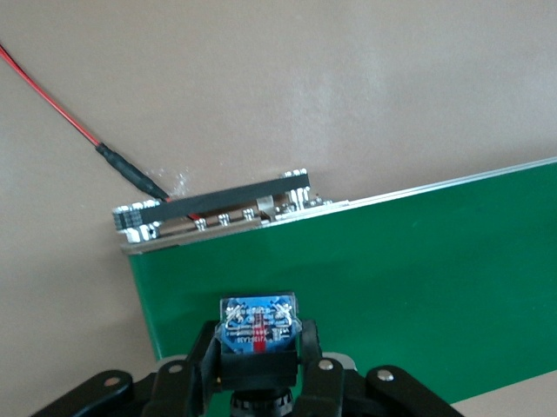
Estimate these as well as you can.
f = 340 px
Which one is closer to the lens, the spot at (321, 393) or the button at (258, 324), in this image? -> The spot at (321, 393).
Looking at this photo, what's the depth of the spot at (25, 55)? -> 22.9 cm.
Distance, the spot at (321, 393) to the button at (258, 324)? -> 5.3 cm.
